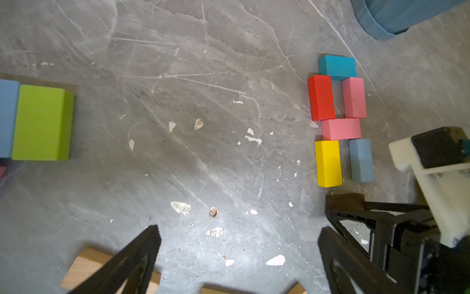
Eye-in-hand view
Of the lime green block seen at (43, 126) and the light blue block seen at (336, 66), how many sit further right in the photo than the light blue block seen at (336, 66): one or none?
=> none
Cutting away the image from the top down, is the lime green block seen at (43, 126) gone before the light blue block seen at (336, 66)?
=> no
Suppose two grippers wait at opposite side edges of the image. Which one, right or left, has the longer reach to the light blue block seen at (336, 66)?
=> left
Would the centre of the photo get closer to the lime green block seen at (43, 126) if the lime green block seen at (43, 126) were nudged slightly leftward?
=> no
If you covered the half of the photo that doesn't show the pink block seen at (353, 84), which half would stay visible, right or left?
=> right
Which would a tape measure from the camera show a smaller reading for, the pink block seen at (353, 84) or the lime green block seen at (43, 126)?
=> the lime green block
